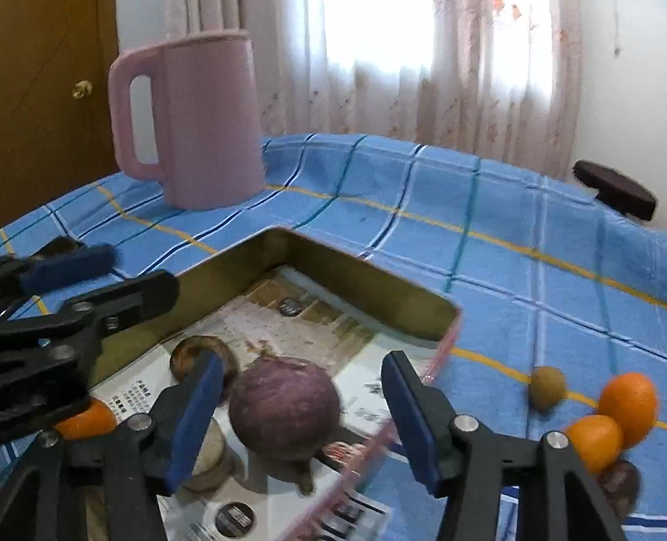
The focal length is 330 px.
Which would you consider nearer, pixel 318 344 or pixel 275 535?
pixel 275 535

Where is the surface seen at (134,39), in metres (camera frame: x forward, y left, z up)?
(0.661, 0.559, 0.687)

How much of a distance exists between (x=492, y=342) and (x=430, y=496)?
11.7 cm

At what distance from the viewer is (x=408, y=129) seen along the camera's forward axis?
4.010ft

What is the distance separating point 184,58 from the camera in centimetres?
27.7

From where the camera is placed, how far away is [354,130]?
1.14 m

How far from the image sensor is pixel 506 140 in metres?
1.51

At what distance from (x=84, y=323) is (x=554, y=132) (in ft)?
7.70

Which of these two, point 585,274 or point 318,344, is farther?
point 585,274

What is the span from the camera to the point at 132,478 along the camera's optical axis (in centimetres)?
5.0

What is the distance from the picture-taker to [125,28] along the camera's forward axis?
641 mm

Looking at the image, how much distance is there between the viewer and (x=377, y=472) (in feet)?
0.45

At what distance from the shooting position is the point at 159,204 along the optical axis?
38.7cm

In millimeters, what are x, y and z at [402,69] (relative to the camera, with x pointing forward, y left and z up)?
(1064, -276, 751)

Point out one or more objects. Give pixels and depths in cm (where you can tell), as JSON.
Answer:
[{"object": "tray", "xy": [367, 283], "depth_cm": 20.9}, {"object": "purple round fruit", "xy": [284, 411], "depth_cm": 11.4}, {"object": "dark stool", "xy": [615, 188]}]

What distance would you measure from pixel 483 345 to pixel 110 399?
24.0 cm

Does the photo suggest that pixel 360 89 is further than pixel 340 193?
Yes

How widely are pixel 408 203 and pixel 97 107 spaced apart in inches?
38.19
